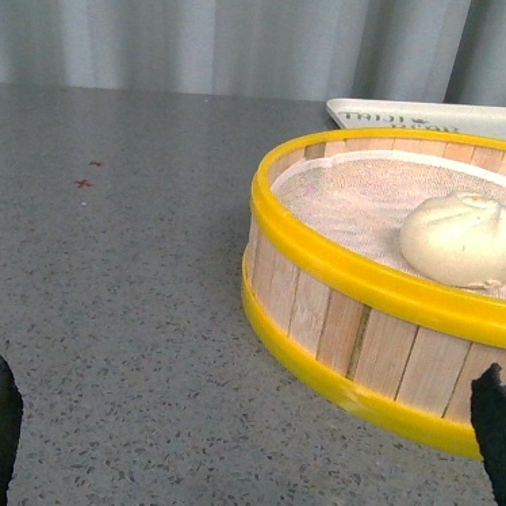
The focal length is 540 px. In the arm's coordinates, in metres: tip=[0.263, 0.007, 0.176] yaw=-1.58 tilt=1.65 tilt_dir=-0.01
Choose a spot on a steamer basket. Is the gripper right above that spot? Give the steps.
Steamer basket: pixel (390, 342)
Where the gripper would land: below the image
Gap right in the image ≈ 0.066 m
Gap up in the image ≈ 0.089 m
Image right, in the arm's axes = (cos(yaw), sin(yaw)) = (cos(-1.58), sin(-1.58)) = (-0.009, -1.000)
Image up, in the arm's axes = (-sin(yaw), cos(yaw)) = (1.000, -0.009)
Move = gap right × image right + gap up × image up = 0.066 × (-0.009, -1.000) + 0.089 × (1.000, -0.009) = (0.088, -0.067) m
Goal = tip + move = (0.263, 0.007) + (0.088, -0.067) = (0.351, -0.060) m
Length of the move = √(0.088² + (-0.067)²) = 0.111 m
Lined up (within 0.02 m)? 0.111 ≥ 0.02, so no
